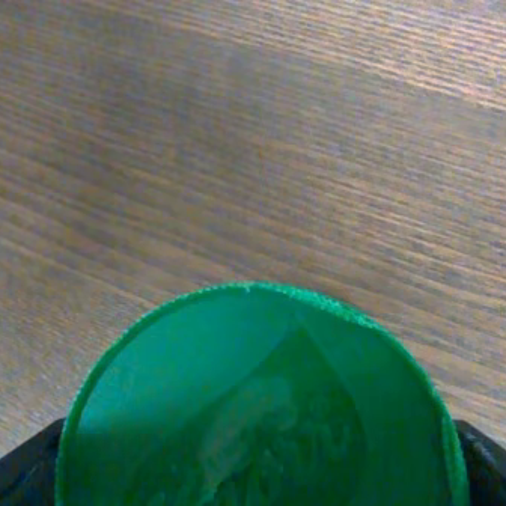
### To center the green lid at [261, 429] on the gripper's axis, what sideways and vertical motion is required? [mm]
1 mm to the right and 17 mm up, roughly.

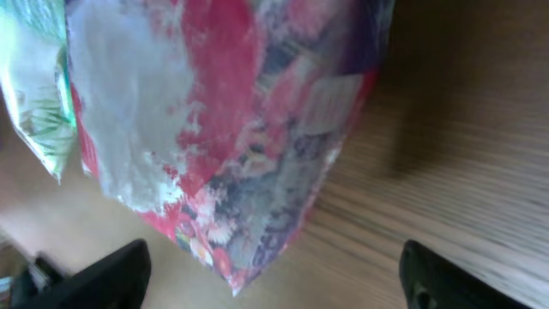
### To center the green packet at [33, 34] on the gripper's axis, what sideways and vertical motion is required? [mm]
149 mm to the left and 67 mm up, roughly.

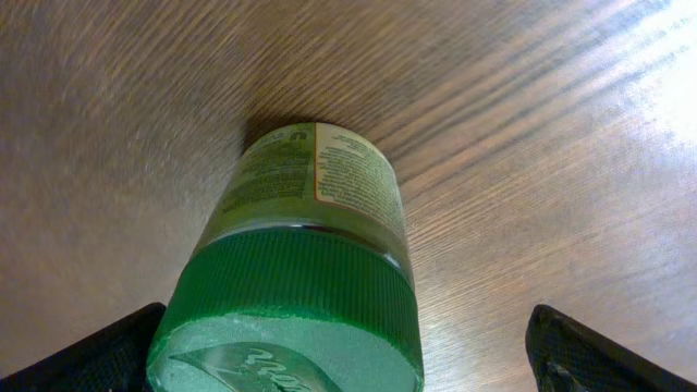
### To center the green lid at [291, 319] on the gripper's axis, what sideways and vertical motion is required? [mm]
10 mm to the left and 21 mm up, roughly.

